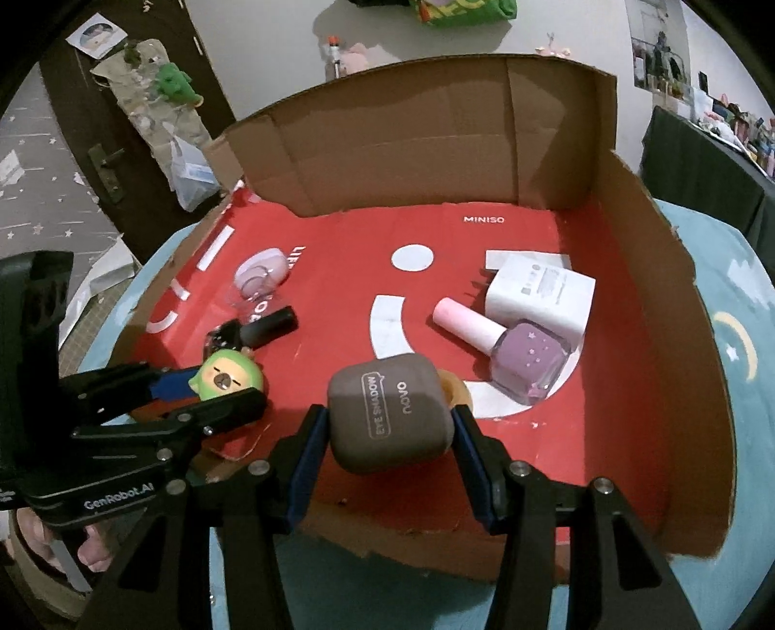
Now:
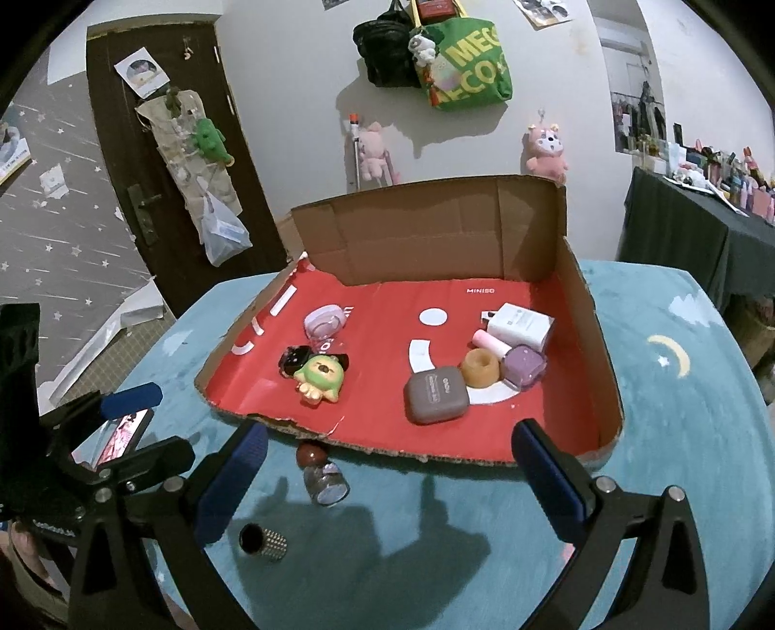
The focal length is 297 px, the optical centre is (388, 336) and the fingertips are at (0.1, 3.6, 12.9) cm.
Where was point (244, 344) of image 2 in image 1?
[164, 316]
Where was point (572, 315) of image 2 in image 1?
[631, 271]
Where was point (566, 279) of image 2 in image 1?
[619, 212]
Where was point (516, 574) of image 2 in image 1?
out of view
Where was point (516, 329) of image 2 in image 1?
[539, 303]
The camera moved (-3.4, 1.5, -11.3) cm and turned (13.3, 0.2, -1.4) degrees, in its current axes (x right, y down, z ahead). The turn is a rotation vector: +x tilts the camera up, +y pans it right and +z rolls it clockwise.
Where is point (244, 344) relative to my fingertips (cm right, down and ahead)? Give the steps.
Same point in image 1: (164, 316)
Lens distortion: too large to triangulate
Estimated depth ~ 32.6 cm
Right of the camera ~ -17.2 cm
Down from the camera ~ 0.9 cm
Offset = (right, down, depth) - fingertips = (-17.2, 0.9, 32.6) - (0.1, 3.6, 12.9) = (-17.3, -2.7, 19.7) cm
Between the fingers? no
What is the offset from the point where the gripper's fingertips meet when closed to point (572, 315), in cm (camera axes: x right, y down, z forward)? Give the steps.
Same point in image 1: (631, 271)
Lens distortion: too large to triangulate
Estimated depth ~ 25.0 cm
Right of the camera ~ 17.9 cm
Down from the camera ~ -2.0 cm
Offset = (right, down, depth) - fingertips = (17.9, -2.0, 25.0) - (0.1, 3.6, 12.9) = (17.8, -5.6, 12.1) cm
Between the fingers? no
